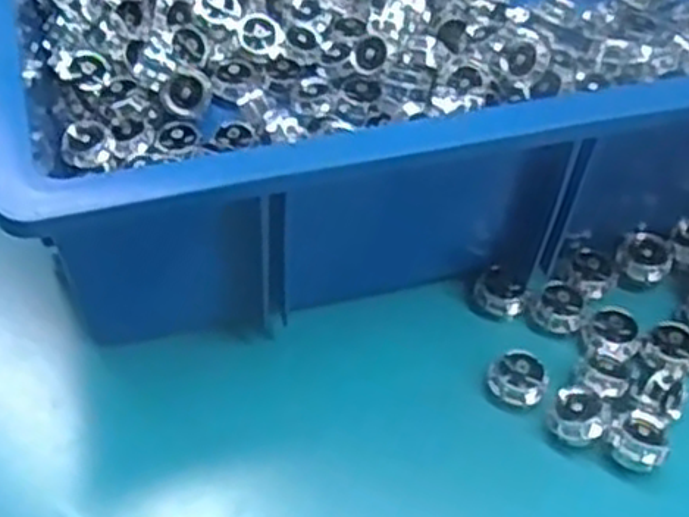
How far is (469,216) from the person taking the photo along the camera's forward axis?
0.431 m

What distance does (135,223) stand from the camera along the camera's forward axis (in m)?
0.409

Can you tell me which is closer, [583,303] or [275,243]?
[275,243]

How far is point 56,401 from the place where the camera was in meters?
0.416

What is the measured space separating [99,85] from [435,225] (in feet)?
0.619

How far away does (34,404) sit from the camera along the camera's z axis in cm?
41.4

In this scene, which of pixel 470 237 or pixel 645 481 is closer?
pixel 645 481

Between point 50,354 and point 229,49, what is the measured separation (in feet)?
0.628

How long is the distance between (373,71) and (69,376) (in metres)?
0.219

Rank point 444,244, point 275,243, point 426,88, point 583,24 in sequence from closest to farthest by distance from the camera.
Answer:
1. point 275,243
2. point 444,244
3. point 426,88
4. point 583,24

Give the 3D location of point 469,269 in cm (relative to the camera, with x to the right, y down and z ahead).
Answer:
(5.7, 0.5, 45.6)

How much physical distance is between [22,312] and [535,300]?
0.236 metres

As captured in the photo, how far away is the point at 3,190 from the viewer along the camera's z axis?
340 mm

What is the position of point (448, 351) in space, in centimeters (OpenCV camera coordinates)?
(4.6, 4.1, 43.9)

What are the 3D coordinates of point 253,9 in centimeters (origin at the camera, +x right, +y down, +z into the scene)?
(-5.0, -13.6, 54.2)

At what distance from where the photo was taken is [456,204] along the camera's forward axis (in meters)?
0.417

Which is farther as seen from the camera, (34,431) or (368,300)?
(368,300)

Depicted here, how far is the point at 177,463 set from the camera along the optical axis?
39.9cm

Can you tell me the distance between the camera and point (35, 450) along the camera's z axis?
1.302 feet

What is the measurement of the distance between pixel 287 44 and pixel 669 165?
0.676ft

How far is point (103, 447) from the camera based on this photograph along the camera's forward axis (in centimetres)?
40.2

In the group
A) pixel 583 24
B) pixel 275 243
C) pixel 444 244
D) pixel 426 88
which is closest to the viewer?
pixel 275 243
